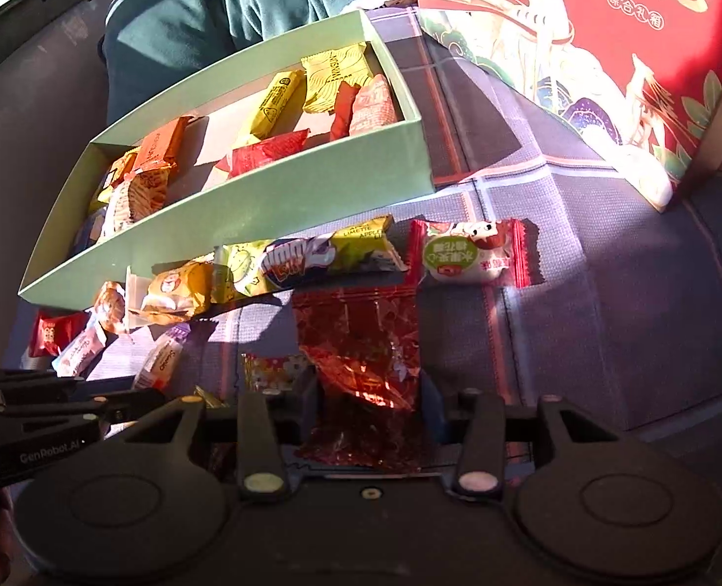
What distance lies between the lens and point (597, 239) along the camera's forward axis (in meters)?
0.175

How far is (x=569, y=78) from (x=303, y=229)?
21.4 centimetres

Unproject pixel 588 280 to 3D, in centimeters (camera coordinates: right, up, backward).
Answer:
(12.0, 0.6, -16.7)

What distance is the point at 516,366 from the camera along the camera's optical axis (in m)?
0.160

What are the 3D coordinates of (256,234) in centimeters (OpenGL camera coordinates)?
(-6.8, 3.8, -23.0)

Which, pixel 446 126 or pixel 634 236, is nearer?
pixel 634 236

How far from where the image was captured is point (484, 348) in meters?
0.168

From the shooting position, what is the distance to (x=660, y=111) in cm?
13.5

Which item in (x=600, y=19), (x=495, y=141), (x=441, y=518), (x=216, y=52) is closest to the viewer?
(x=441, y=518)

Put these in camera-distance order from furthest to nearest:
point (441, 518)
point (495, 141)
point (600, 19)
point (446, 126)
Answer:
point (446, 126)
point (495, 141)
point (600, 19)
point (441, 518)

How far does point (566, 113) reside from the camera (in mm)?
215

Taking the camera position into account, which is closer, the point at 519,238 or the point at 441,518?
the point at 441,518

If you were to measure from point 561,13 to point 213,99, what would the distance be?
361mm

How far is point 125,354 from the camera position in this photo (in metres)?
0.234

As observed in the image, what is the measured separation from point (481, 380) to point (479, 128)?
182 millimetres

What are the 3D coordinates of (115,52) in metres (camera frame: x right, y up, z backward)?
(-0.489, 0.468, -0.479)

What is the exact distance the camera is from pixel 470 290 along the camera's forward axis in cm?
18.4

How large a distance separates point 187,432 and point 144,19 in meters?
0.769

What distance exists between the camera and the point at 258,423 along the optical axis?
7.7 centimetres

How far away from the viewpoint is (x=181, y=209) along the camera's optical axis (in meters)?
0.199

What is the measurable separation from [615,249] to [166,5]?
78.4 cm

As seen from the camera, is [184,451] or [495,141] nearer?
[184,451]

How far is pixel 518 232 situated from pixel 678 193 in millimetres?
117
